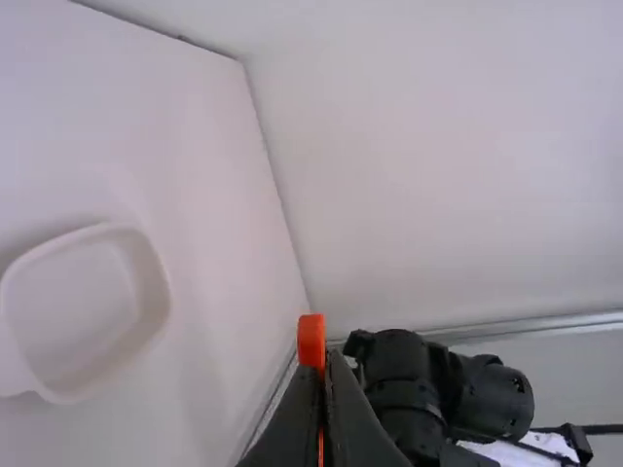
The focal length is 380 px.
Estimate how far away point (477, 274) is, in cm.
92.8
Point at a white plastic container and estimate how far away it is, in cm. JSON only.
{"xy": [85, 299], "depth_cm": 39.4}
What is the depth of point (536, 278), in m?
0.896
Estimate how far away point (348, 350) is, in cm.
30.8
